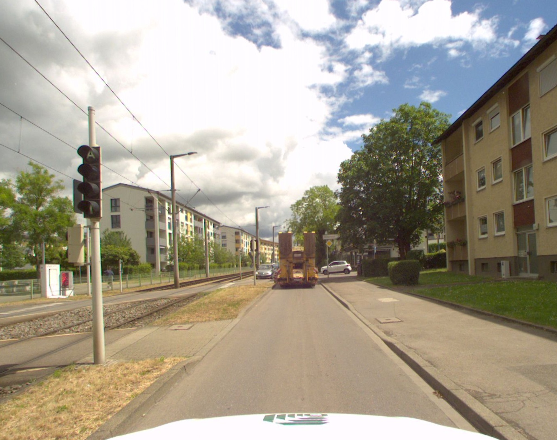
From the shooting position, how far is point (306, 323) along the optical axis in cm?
975

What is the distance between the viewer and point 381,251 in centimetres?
5281

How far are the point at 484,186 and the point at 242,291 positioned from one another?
1482 cm

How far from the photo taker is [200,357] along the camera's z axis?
629 cm

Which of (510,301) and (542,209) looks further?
(542,209)

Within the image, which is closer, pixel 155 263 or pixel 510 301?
pixel 510 301

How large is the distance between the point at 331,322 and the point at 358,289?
10019mm

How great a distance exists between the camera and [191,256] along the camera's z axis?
5871 cm

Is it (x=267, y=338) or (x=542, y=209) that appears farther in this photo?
(x=542, y=209)

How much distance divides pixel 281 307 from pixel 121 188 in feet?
198

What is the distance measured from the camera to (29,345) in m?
7.84

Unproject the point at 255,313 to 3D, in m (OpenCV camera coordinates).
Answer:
(-0.69, 2.87, 11.95)

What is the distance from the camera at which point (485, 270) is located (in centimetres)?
2239

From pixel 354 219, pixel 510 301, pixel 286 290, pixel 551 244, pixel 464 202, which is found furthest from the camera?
pixel 354 219

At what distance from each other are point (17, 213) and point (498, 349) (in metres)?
28.7

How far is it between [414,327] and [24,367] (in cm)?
733

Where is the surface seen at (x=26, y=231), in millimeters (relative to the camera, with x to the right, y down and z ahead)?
(-17252, 910, 27775)

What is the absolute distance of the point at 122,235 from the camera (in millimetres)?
66642

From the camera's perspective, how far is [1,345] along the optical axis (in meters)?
8.01

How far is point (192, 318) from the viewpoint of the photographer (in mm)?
10840

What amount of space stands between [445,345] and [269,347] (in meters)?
3.00

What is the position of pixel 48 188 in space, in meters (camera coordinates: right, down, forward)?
(-16.16, -2.07, 28.77)

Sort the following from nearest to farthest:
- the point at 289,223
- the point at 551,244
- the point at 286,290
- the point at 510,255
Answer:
the point at 551,244 → the point at 510,255 → the point at 286,290 → the point at 289,223
